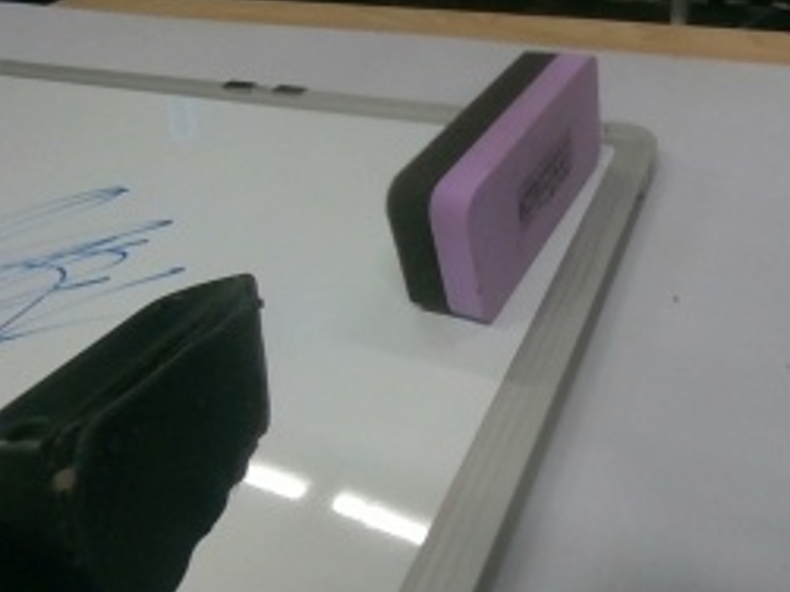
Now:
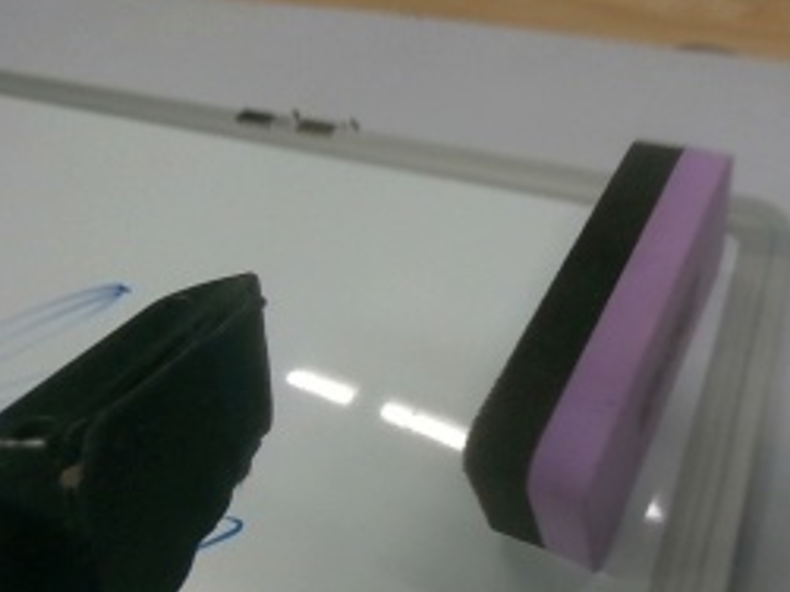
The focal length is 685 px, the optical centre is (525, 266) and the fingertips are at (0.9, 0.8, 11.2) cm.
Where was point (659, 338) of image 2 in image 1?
[530, 149]
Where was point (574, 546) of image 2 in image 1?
[467, 280]
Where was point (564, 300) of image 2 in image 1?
[464, 124]
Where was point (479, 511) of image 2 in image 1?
[400, 275]
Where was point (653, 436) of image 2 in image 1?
[535, 251]
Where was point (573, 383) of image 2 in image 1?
[464, 156]
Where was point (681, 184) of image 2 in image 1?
[554, 70]
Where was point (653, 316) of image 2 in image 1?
[522, 128]
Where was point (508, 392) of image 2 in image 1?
[420, 160]
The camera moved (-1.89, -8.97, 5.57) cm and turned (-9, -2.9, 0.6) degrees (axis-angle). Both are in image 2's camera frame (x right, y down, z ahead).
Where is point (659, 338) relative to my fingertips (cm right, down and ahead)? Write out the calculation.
In image 1: (530, 149)
Lens distortion: small
Without the rotation = (530, 149) rotated by (9, 2.9, -0.6) degrees = (564, 34)
Disparity in y = 34 − 338 = -304 px
Pixels from centre = 34 − 266 = -232 px
Depth = (focal length × move down − pixels from centre × move ahead) / disparity = (685 × (-8.97) − (-232) × 5.57) / (-304) = (-6144.45 − (-1292.24)) / (-304) = -4852.21 / (-304) = 16.0 cm
Right of the camera = (x − centre x) × depth / focal length = (659 − 525) × 16.0 / 685 = 3.1 cm
Down from the camera = (y − centre y) × depth / focal length = (338 − 266) × 16.0 / 685 = 1.7 cm
Offset = (right, down, depth) − fingertips = (3.1, 1.7, 16.0) − (0.9, 0.8, 11.2) = (2.2, 0.9, 4.8) cm
If I closed now, would that point be between the fingertips? no
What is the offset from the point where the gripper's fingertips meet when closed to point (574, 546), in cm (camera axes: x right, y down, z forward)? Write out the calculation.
In image 1: (467, 280)
Lens distortion: small
Without the rotation = (467, 280) rotated by (9, 2.9, -0.6) degrees = (501, 172)
Disparity in y = 172 − 546 = -374 px
Pixels from centre = 172 − 266 = -94 px
Depth = (focal length × move down − pixels from centre × move ahead) / disparity = (685 × (-8.97) − (-94) × 5.57) / (-374) = (-6144.45 − (-523.58)) / (-374) = -5620.87 / (-374) = 15.0 cm
Right of the camera = (x − centre x) × depth / focal length = (574 − 525) × 15.0 / 685 = 1.1 cm
Down from the camera = (y − centre y) × depth / focal length = (546 − 266) × 15.0 / 685 = 6.1 cm
Offset = (right, down, depth) − fingertips = (1.1, 6.1, 15.0) − (0.9, 0.8, 11.2) = (0.2, 5.3, 3.8) cm
If I closed now, would that point be between the fingertips? no
